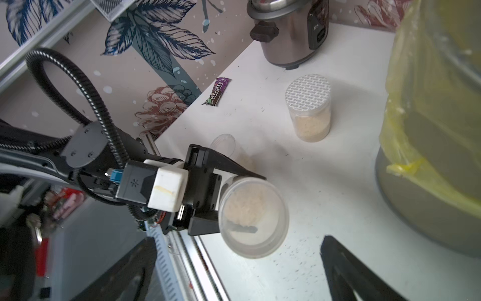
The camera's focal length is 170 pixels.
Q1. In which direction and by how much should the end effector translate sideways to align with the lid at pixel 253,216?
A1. right by 11 mm

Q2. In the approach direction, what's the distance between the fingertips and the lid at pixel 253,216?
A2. roughly 32 mm

